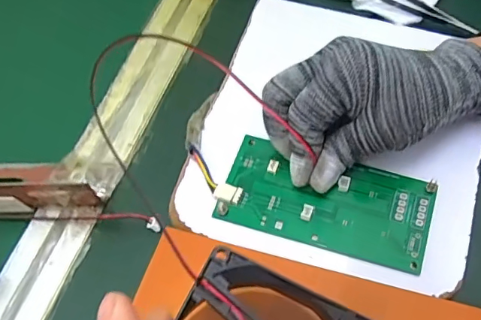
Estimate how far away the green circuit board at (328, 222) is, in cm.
30.2
